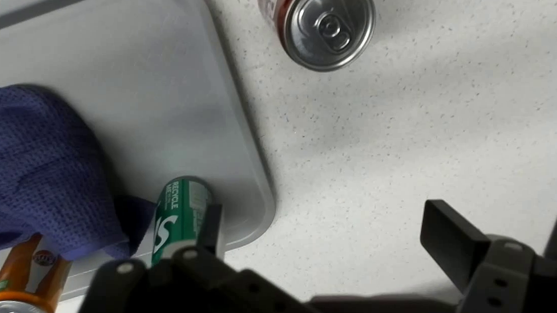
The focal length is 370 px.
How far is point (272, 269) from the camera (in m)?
0.48
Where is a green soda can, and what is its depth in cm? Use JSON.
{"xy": [184, 200], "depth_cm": 34.4}
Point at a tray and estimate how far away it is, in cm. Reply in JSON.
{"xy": [122, 52], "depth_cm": 30.2}
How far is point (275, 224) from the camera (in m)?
0.44
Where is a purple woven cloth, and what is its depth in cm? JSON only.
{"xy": [16, 155], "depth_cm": 28.1}
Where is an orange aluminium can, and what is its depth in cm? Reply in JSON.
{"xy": [21, 300], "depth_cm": 30.8}
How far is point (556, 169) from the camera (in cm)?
44.5
